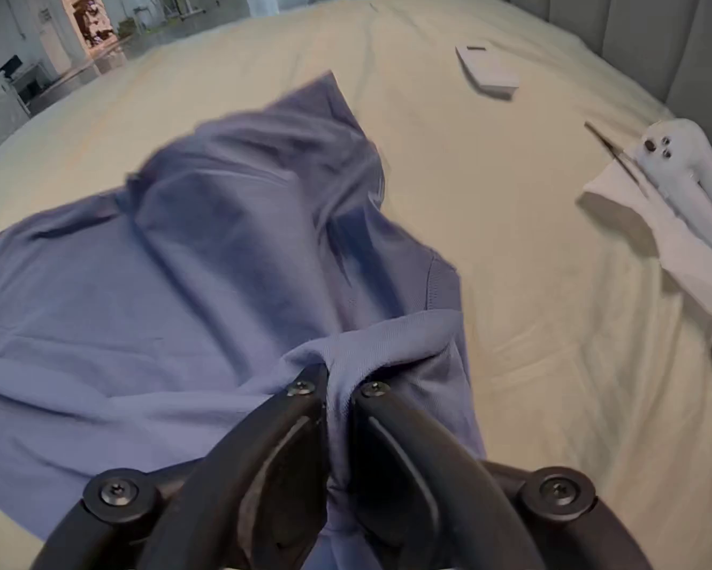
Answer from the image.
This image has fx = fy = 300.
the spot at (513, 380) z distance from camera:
13 cm
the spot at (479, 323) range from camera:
15 cm
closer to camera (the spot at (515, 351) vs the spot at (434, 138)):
The spot at (515, 351)
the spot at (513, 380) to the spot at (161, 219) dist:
23 cm
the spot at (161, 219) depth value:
17 cm
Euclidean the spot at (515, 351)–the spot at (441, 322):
5 cm
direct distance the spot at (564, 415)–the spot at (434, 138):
21 cm
